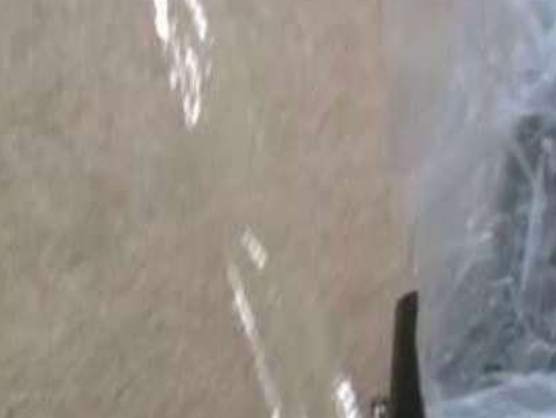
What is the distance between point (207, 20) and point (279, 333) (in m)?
0.15

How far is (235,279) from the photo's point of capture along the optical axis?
0.38 meters

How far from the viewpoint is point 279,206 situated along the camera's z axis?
1.275 feet

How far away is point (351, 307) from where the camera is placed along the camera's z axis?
1.201 ft

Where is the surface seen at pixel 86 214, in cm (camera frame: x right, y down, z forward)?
(-9.9, 0.3, 39.5)

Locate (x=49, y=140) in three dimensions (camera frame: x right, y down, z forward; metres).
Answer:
(-0.121, -0.027, 0.409)

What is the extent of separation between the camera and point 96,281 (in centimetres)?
38.5

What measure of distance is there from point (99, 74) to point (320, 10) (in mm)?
128

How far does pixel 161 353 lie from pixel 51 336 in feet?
0.18

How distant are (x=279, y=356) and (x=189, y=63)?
0.14 metres

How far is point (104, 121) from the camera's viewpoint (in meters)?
0.41

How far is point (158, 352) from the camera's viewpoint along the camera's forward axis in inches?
14.66

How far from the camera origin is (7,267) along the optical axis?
1.279 feet

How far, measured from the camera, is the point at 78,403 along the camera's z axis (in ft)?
1.21

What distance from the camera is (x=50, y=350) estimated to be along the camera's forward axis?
37.6cm

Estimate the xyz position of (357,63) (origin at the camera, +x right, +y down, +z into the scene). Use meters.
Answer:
(0.047, -0.064, 0.404)
